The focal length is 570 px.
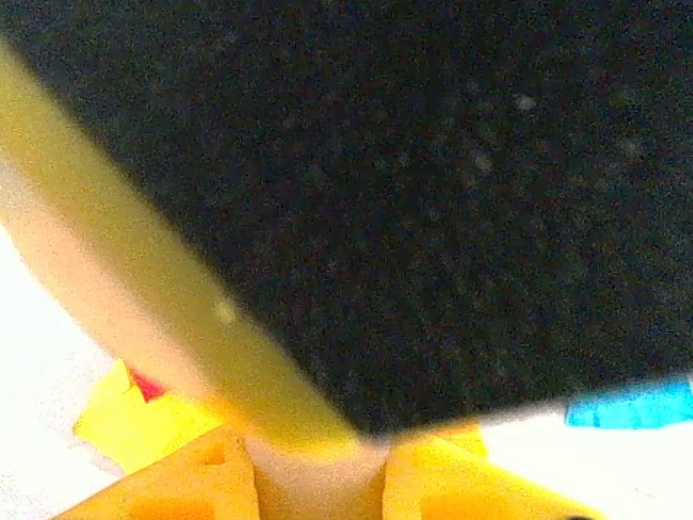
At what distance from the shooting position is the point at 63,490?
5.65 inches

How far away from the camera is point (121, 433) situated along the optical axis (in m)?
0.148

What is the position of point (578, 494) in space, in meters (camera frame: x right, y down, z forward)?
(0.068, 0.069, 0.172)

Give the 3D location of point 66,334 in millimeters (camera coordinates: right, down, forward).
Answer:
(-77, 20, 152)

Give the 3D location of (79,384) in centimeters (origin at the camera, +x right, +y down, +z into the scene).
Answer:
(-7.2, 3.3, 15.0)

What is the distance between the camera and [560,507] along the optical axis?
70 mm

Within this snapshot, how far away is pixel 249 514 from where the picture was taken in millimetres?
66

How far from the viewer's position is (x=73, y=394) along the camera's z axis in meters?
0.149

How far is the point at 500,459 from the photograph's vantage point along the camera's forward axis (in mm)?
170

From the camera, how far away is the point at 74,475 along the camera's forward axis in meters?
0.145

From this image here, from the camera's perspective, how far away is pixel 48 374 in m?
0.149

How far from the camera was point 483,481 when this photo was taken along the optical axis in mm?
76
